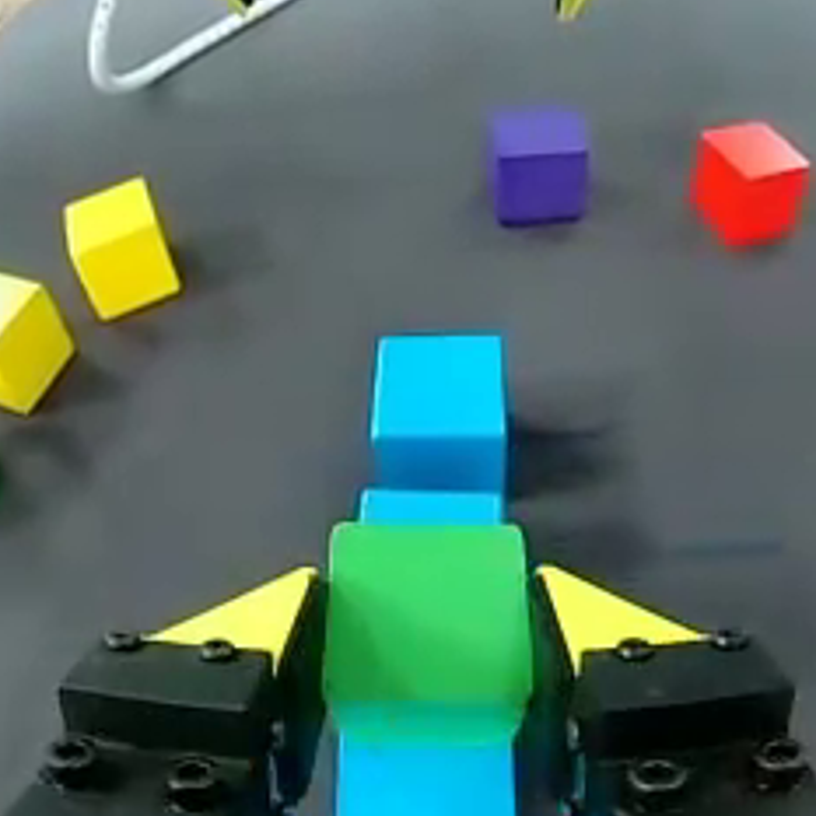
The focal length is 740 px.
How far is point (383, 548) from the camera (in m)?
0.103
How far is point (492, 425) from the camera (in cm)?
16.1
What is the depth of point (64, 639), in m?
0.151
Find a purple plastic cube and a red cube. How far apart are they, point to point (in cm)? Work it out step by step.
Purple plastic cube: pixel (544, 159), depth ≈ 24.1 cm
Red cube: pixel (754, 176), depth ≈ 22.8 cm
Offset in the image plane ≈ 7.0 cm
Depth offset = 24.1 - 22.8 = 1.3 cm
Distance = √(offset in the image plane² + depth offset²) = √(7.0² + 1.3²) = 7.1 cm
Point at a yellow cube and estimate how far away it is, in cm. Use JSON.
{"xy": [5, 344], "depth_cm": 19.0}
